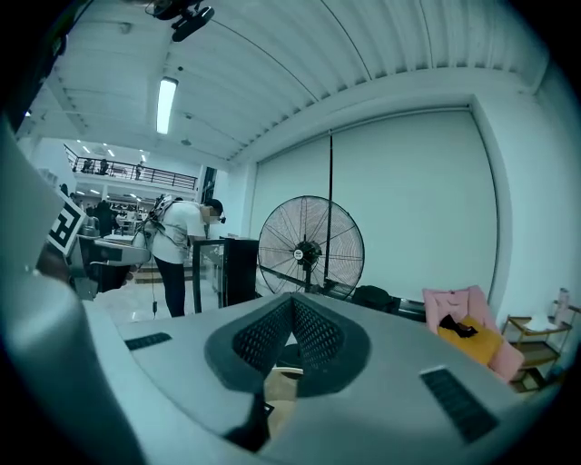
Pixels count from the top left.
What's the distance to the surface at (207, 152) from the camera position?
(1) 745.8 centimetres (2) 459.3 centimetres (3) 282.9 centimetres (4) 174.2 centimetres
(3)
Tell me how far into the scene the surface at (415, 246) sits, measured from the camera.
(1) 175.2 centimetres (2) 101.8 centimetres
(2)
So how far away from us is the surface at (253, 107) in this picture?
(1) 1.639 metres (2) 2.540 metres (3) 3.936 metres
(1)
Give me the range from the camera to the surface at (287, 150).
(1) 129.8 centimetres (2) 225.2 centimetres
(2)
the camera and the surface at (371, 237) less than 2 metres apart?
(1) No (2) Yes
(2)
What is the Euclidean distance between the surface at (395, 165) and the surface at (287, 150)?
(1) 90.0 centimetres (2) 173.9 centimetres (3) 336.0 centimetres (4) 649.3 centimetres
(2)
